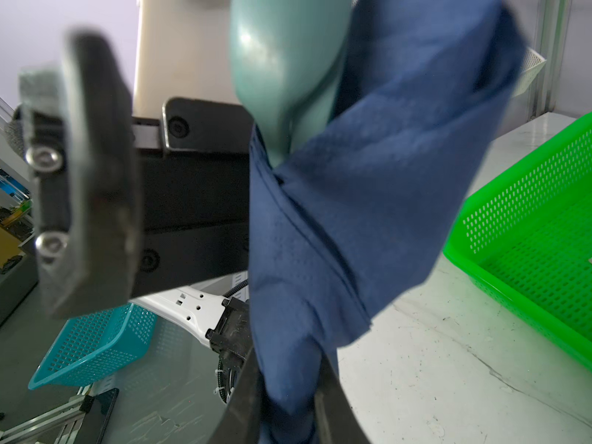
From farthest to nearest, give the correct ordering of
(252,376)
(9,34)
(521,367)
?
(9,34)
(521,367)
(252,376)

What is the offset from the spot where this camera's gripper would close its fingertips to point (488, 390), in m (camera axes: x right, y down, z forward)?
(0.238, 0.143, 0.223)

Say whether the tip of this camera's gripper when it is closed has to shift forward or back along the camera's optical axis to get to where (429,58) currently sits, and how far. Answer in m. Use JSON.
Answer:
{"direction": "back", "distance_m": 0.048}

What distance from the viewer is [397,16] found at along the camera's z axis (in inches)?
1.91

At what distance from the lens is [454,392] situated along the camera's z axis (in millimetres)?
330

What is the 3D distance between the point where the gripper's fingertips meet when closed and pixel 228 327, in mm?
294

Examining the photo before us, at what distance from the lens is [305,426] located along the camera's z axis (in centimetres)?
6.0

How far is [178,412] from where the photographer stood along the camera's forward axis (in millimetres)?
470

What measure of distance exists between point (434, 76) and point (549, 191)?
532 millimetres

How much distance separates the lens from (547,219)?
0.41 meters

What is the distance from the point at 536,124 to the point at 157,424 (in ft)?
3.22

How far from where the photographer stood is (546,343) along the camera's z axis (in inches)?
12.83

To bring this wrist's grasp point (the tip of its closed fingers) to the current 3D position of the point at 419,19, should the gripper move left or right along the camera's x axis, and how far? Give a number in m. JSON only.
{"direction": "right", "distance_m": 0.029}

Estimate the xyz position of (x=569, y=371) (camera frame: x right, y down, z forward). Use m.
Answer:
(0.310, 0.158, 0.302)

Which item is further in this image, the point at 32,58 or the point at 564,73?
the point at 564,73

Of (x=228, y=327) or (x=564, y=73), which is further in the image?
(x=564, y=73)

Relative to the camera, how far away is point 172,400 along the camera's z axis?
492mm

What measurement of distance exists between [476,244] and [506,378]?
0.17 m

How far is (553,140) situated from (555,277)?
19.7cm

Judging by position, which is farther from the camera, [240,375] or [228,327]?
[228,327]

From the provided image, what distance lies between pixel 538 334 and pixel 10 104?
912 millimetres

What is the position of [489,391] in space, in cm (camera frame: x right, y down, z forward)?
(23.3, 19.2, 31.8)

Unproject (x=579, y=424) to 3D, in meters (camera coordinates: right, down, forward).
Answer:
(0.289, 0.194, 0.274)

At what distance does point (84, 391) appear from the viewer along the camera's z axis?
60.5cm

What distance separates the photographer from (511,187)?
1.285ft

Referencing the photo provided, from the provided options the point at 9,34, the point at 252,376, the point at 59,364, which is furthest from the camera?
the point at 59,364

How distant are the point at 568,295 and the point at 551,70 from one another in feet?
1.61
